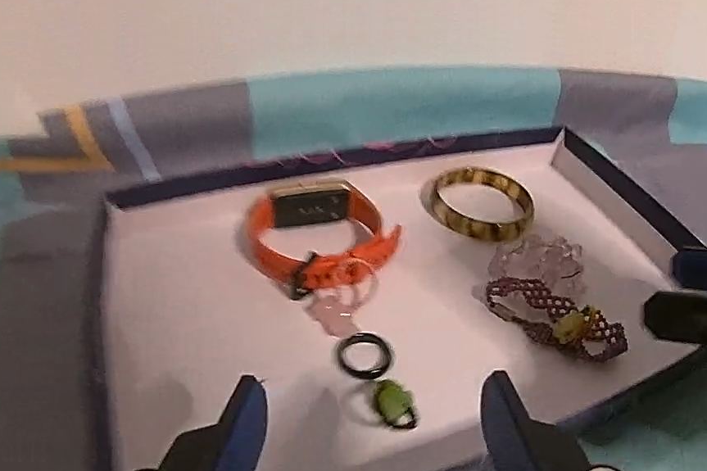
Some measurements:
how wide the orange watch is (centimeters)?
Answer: 6.8
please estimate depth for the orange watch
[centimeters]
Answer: 25.8
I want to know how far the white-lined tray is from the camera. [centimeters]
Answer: 21.4
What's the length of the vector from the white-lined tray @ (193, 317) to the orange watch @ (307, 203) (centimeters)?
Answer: 8.4
